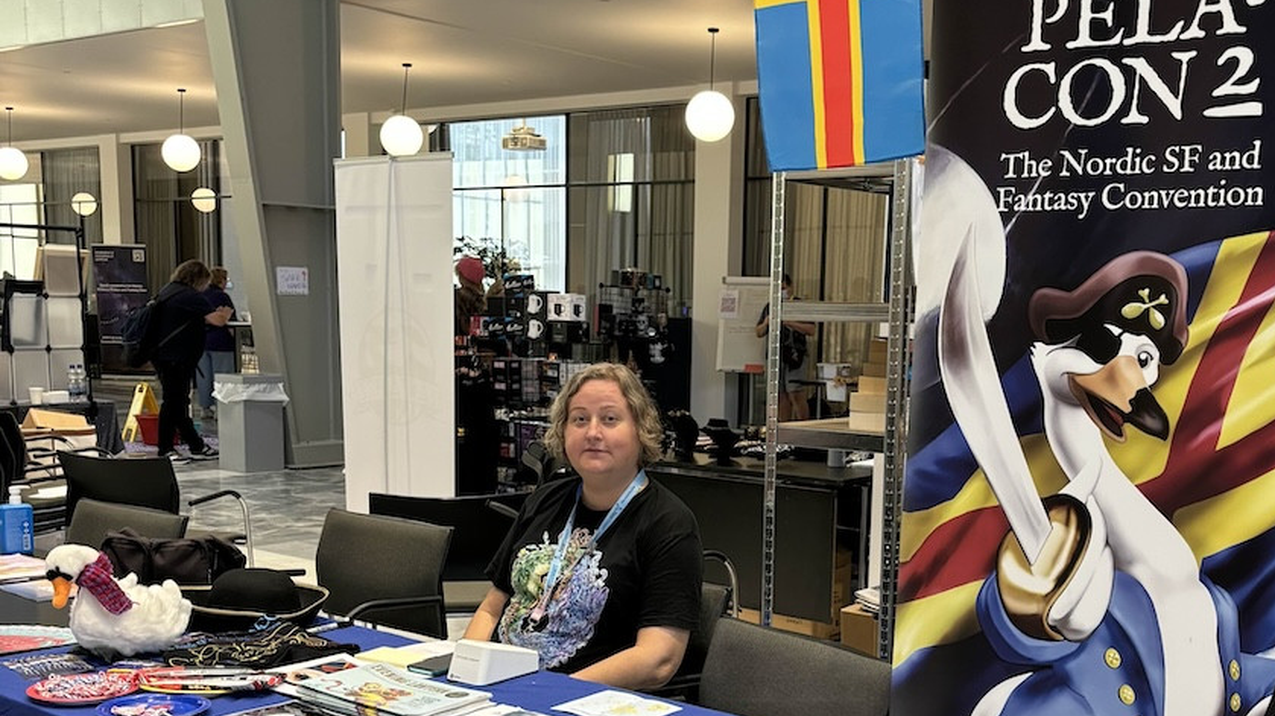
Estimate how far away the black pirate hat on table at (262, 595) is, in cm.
306.6
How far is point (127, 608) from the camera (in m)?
2.65
